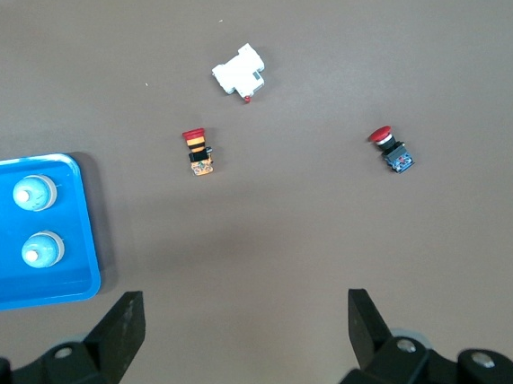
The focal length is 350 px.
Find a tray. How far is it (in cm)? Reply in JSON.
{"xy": [10, 284], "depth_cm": 64.0}
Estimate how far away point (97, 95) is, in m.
0.601
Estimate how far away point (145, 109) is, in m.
0.603
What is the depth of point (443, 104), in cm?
59.5
